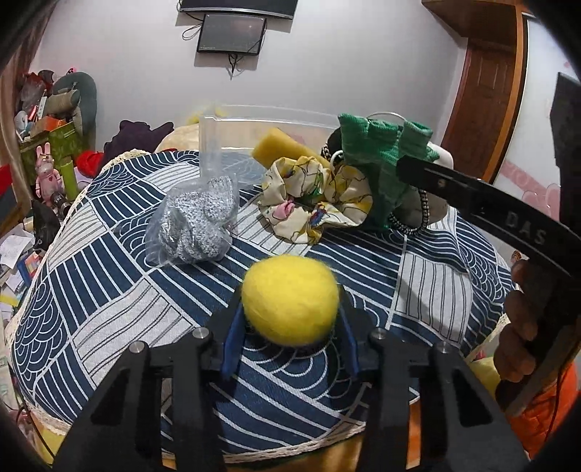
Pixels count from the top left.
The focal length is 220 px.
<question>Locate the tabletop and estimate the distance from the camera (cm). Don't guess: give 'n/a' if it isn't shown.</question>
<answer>(x=109, y=291), 11 cm</answer>
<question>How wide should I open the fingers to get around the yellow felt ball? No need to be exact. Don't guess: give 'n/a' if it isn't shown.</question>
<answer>4 cm.</answer>
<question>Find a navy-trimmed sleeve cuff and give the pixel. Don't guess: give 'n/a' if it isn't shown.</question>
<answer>n/a</answer>
